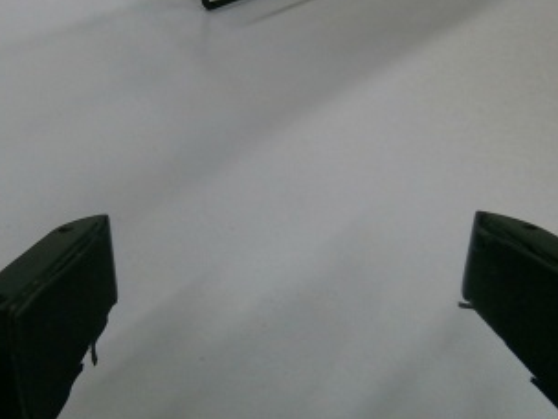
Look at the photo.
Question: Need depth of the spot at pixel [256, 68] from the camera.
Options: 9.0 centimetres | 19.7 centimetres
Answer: 19.7 centimetres

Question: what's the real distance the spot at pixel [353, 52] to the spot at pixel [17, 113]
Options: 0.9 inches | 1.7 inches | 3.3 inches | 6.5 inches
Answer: 6.5 inches

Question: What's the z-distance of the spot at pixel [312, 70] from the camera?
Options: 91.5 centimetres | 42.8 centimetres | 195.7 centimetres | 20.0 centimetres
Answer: 20.0 centimetres

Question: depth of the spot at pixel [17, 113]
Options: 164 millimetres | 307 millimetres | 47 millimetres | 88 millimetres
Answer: 164 millimetres

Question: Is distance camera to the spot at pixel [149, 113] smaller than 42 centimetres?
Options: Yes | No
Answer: Yes

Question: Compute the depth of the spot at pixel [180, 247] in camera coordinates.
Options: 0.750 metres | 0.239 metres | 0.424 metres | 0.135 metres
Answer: 0.135 metres

